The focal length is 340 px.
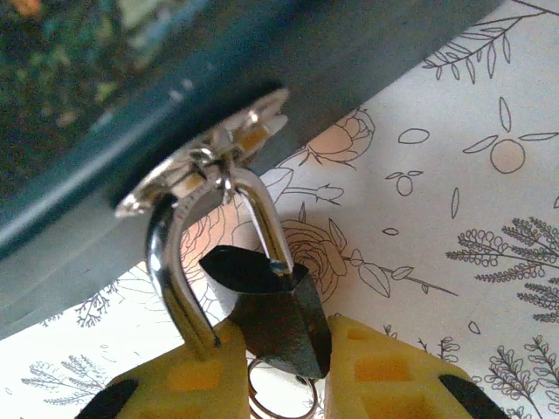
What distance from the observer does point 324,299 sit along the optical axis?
0.331 ft

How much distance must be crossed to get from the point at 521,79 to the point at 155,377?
0.380 feet

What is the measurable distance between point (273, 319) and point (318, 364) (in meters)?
0.017

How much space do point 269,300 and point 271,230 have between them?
0.058 ft

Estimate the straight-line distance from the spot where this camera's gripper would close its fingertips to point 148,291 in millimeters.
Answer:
46

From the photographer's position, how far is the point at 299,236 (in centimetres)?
10.1

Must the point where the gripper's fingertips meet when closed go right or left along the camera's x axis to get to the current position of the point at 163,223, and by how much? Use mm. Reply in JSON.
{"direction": "left", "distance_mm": 20}

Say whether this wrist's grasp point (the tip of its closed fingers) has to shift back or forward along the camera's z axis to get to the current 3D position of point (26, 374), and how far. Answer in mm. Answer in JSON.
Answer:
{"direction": "forward", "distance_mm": 21}

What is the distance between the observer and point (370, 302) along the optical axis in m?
0.099

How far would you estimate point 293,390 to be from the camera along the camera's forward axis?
10.3 cm

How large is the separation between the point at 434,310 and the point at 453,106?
5.8cm

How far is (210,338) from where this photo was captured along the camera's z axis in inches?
2.77

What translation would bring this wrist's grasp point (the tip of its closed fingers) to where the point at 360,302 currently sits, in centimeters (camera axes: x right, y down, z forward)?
(2.2, -0.8, 0.6)

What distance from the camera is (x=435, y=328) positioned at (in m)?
0.098

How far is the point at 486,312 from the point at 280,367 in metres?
0.060

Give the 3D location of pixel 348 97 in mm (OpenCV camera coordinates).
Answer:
(16, -26, 80)

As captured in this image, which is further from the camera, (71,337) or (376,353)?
(71,337)

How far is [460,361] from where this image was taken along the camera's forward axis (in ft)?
0.319

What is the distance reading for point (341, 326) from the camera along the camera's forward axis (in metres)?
0.085

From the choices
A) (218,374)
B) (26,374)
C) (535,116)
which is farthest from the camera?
(26,374)

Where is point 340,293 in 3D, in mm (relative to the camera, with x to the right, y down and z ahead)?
(17, 25, 100)

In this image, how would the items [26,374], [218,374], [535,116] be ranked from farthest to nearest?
[26,374]
[535,116]
[218,374]

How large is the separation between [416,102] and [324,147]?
0.028 meters

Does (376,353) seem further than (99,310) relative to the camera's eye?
No

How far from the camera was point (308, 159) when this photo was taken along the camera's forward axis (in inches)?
3.91

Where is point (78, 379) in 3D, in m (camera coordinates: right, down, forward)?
(-0.068, 0.056, 0.112)

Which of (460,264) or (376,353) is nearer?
(376,353)
